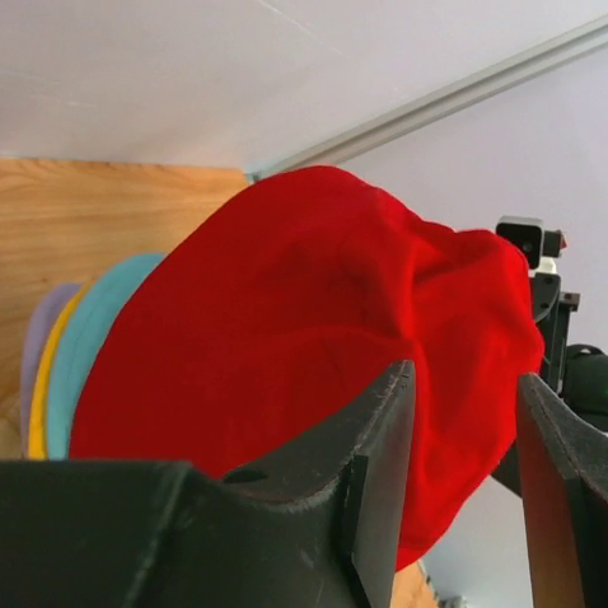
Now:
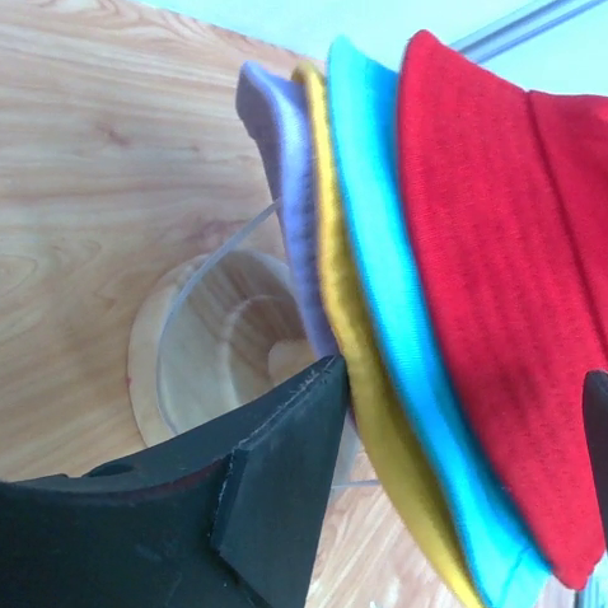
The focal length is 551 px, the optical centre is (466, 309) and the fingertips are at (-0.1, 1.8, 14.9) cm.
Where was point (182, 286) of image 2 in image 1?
[11, 420]
